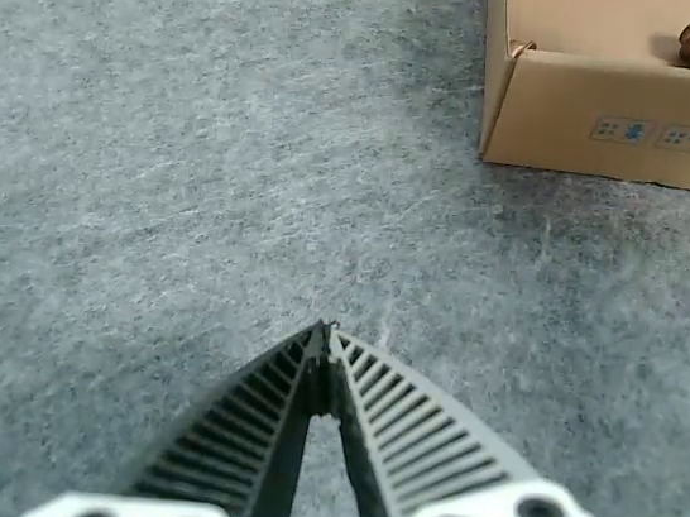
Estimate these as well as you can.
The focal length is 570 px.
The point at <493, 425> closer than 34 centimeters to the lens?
yes
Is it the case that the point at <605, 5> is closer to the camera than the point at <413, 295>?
no
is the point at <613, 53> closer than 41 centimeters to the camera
yes
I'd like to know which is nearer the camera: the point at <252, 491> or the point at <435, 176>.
the point at <252, 491>
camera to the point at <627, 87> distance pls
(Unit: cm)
17.6 centimeters
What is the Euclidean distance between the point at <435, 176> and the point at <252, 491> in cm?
15.5 centimeters
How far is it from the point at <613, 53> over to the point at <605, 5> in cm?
3.2 centimeters
